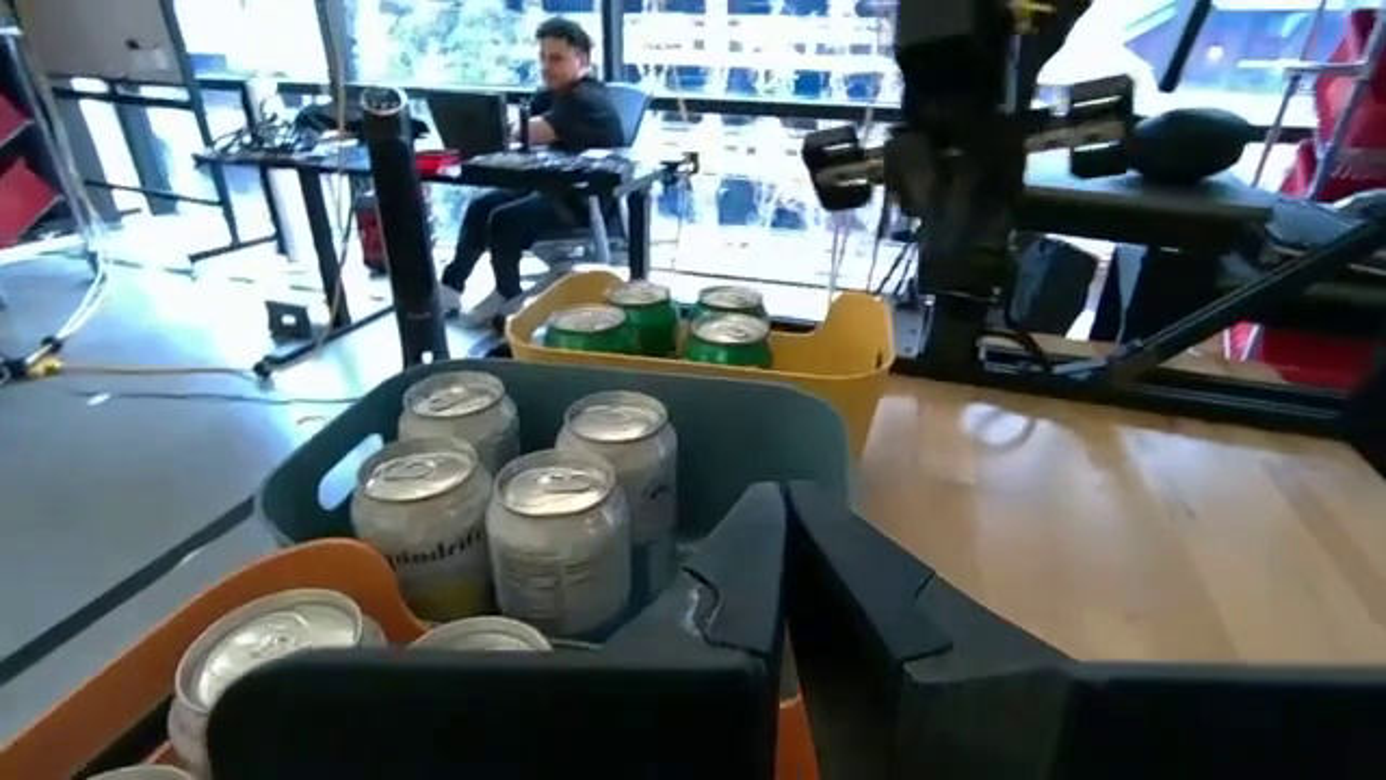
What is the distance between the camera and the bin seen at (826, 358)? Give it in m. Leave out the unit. 0.606
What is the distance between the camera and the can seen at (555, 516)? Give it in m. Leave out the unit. 0.301
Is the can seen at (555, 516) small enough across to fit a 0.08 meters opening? Yes
